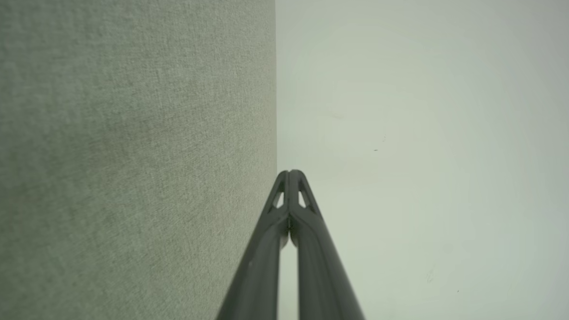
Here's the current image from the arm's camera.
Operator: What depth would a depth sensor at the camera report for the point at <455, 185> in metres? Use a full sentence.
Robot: The point at <455, 185> appears at a camera distance of 0.372 m.
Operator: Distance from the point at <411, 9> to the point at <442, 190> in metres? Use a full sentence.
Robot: The estimated distance from the point at <411, 9> to the point at <442, 190> is 0.283 m.
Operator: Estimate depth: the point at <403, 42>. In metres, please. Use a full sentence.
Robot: The point at <403, 42> appears at a camera distance of 0.336 m.
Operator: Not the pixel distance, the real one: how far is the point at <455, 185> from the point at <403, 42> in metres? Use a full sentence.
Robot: A straight line from the point at <455, 185> to the point at <403, 42> would be 0.239 m long.
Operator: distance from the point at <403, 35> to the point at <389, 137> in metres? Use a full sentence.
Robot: The point at <389, 137> lies at a distance from the point at <403, 35> of about 0.151 m.
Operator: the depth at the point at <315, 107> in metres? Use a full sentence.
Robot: The estimated depth of the point at <315, 107> from the camera is 0.372 m.
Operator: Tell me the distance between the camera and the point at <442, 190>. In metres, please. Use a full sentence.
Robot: The depth of the point at <442, 190> is 0.381 m.
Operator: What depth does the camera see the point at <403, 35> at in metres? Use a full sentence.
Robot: The z-distance from the camera to the point at <403, 35> is 0.334 m.
